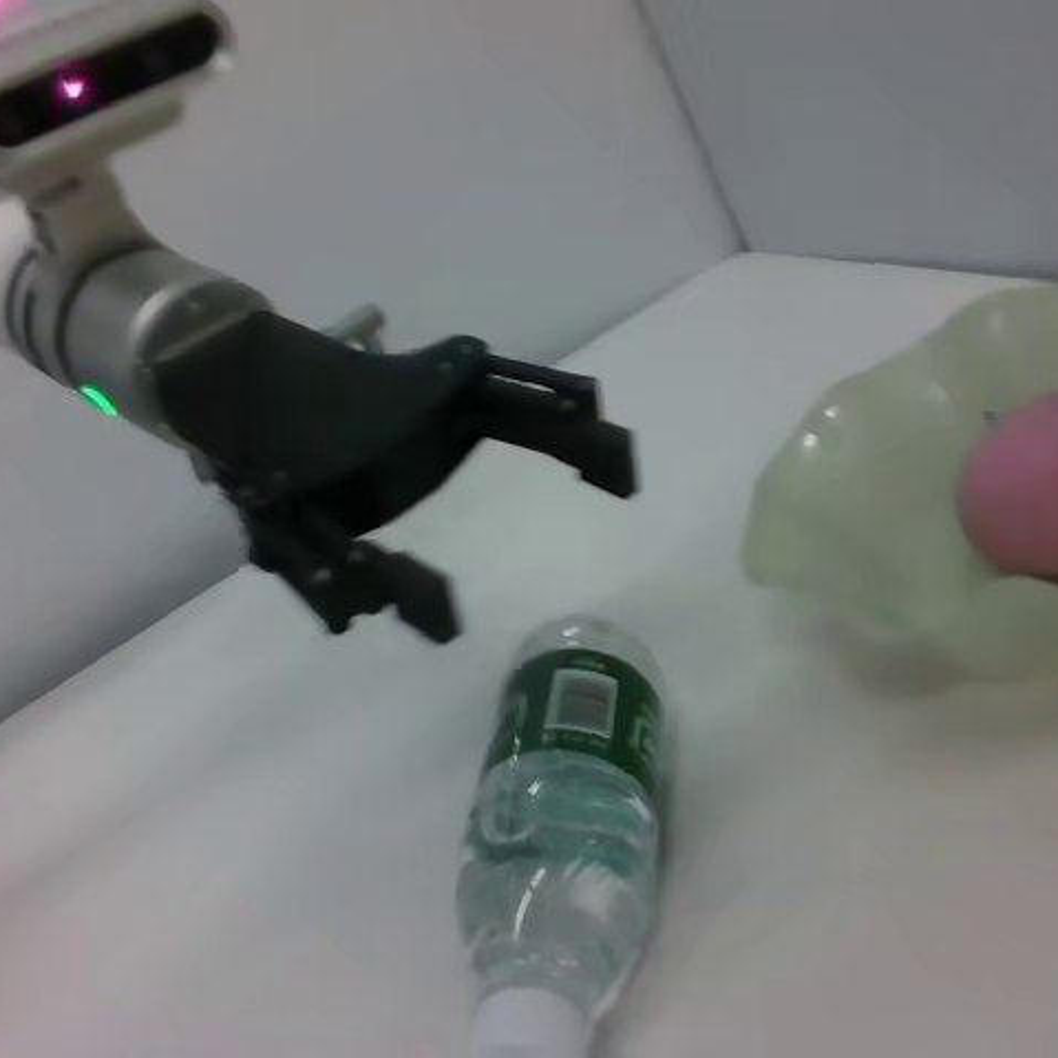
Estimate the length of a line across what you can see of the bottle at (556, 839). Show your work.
Real span ≈ 6.0 cm
Edge pixels: (464, 832), (663, 848)
Span in the image = sqrt((663 - 464)^2 + (848 - 832)^2) = 200 px
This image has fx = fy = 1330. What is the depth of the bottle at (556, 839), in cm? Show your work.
Distance = focal length * real span / span in the image = 1330 * 6.0 / 200 = 39.9 cm
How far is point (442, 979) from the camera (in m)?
0.438
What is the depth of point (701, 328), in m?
0.837
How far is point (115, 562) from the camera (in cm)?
86.1
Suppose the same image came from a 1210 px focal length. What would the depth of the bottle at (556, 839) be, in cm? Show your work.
Distance = focal length * real span / span in the image = 1210 * 6.0 / 200 = 36.3 cm
